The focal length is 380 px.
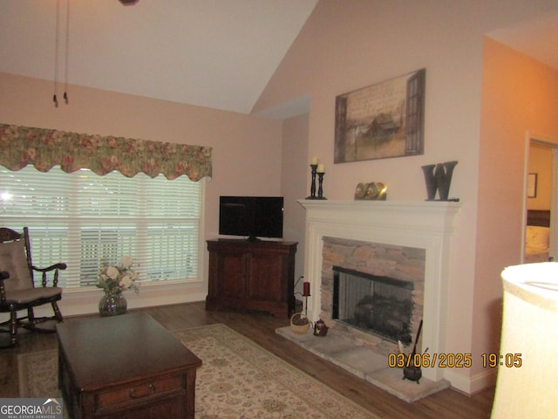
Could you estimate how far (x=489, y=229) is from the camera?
2.95 m

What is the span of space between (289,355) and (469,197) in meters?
2.08

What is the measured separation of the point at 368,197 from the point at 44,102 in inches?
148

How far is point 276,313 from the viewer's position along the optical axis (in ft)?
15.6

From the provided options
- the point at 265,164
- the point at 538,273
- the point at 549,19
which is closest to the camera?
the point at 538,273

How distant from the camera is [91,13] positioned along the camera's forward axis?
12.8ft

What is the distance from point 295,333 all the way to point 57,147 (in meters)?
3.37

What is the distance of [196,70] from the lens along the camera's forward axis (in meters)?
4.84

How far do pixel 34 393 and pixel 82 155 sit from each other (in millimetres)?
2662

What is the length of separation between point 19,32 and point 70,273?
2.66 m

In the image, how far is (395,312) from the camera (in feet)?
11.4

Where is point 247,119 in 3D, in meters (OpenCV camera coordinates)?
(-0.48, -1.36, 5.74)

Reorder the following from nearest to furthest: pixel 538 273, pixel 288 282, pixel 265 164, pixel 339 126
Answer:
pixel 538 273 → pixel 339 126 → pixel 288 282 → pixel 265 164

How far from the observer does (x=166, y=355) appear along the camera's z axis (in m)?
2.29

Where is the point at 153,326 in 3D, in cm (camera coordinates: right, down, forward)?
(-92, 86, 282)

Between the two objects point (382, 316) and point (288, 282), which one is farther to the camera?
point (288, 282)

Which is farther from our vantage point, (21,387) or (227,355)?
(227,355)

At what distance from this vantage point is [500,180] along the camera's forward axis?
3.01 metres

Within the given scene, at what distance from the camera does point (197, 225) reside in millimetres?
5434

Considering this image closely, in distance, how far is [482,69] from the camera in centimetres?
284

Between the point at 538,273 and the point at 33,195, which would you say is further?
the point at 33,195

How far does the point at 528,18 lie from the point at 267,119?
3.79 meters

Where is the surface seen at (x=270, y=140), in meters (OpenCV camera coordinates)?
(-0.13, -1.06, 5.95)
